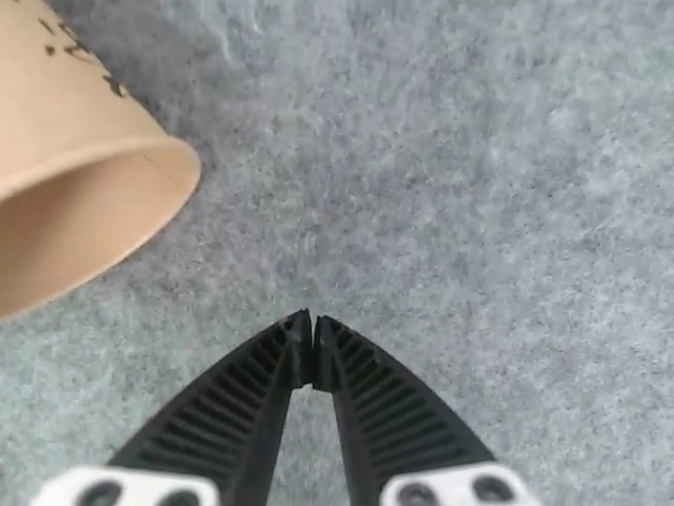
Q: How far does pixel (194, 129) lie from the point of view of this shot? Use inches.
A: Looks like 5.8 inches.
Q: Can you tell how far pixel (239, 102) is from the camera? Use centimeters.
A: Roughly 14.8 centimeters.
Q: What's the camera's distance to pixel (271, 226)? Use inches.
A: I'd estimate 5.9 inches.
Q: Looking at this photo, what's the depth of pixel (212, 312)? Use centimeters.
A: Around 15.1 centimeters.
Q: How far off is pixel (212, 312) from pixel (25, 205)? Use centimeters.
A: Best guess: 6.3 centimeters.
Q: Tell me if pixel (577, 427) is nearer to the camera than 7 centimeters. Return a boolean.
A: false
